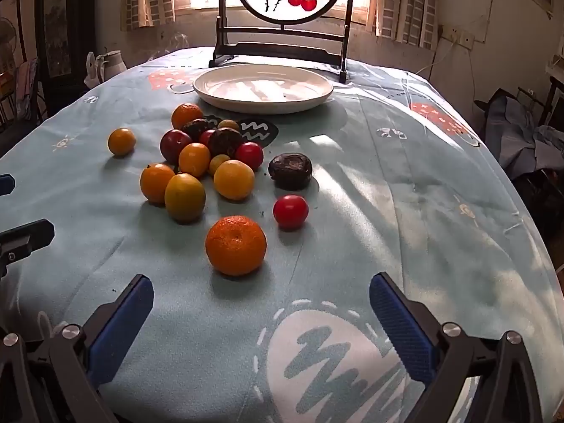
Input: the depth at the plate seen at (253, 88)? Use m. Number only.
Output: 0.476
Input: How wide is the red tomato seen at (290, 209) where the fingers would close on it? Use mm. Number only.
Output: 30
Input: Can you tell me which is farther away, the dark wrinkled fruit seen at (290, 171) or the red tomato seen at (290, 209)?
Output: dark wrinkled fruit
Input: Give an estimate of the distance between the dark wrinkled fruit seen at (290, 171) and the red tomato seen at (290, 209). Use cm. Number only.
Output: 5.7
